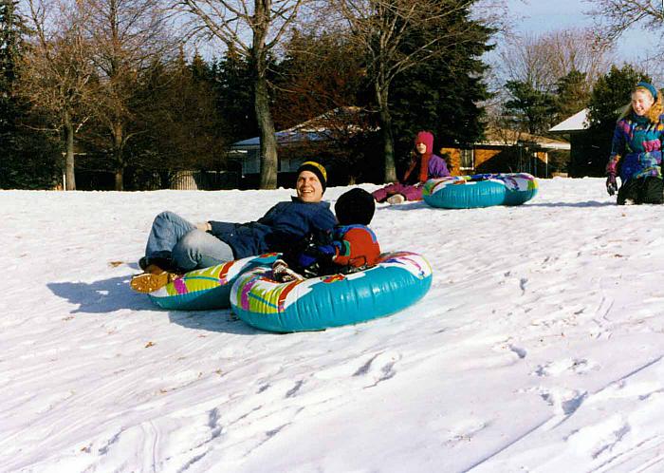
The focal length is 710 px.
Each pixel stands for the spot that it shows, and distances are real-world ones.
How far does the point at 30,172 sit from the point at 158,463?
35550mm

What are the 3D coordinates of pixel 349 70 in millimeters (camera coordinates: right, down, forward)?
(745, -7029, 30219)

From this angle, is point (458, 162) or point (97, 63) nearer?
point (97, 63)

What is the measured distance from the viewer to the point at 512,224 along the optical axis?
8789 millimetres

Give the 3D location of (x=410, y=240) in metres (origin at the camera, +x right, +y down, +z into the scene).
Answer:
(0.94, 0.05, 8.52)

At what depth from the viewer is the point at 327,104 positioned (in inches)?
1222

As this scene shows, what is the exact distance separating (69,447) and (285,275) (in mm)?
1991

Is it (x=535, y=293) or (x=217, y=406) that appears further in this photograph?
(x=535, y=293)

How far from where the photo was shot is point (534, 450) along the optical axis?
2697 millimetres

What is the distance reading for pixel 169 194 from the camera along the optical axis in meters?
17.5

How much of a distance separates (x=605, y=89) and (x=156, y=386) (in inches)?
1228

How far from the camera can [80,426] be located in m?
3.65

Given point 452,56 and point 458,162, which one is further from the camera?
point 458,162

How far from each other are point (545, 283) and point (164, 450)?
3.31 metres

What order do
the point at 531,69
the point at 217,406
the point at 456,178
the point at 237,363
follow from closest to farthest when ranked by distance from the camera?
the point at 217,406 → the point at 237,363 → the point at 456,178 → the point at 531,69

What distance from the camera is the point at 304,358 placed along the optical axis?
4.19 m

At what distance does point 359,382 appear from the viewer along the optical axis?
12.0ft

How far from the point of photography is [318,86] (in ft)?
100

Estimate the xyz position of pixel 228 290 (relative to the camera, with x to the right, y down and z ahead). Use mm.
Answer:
(-809, 417, 5543)

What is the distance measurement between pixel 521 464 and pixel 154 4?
20312 mm

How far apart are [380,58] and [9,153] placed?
65.2 ft

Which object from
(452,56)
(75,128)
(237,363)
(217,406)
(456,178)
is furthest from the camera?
(75,128)

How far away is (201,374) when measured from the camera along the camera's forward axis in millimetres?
4242
